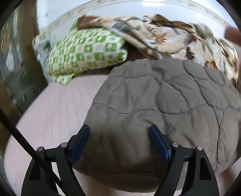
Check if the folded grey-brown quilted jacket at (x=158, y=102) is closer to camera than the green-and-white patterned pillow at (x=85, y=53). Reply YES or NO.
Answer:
YES.
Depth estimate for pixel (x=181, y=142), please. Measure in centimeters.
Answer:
9.4 cm.
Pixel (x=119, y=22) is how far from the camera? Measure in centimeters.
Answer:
29.7 cm.
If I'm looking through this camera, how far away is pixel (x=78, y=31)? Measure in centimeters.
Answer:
38.4 cm.
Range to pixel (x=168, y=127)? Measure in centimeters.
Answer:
11.3 cm.
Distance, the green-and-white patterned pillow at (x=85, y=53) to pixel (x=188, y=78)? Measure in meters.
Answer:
0.375 m.
